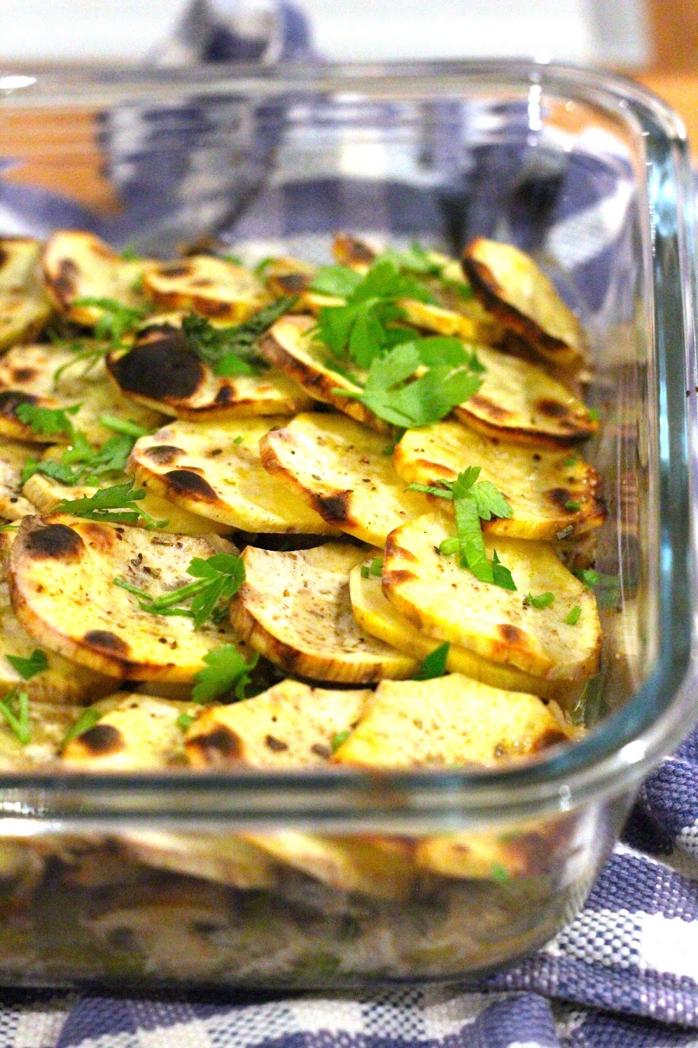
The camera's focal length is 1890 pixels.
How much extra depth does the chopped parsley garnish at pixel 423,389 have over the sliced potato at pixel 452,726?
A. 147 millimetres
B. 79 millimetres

B

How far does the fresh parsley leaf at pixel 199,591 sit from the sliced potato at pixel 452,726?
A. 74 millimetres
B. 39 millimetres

A

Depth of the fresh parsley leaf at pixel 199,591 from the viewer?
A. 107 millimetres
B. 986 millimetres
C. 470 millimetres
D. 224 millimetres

C

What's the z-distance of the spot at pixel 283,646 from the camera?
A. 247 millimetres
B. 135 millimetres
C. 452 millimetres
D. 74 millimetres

C

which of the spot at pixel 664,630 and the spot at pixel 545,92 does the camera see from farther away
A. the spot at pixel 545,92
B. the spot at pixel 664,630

A

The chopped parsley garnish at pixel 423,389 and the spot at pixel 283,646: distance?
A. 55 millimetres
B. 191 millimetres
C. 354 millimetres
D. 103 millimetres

D

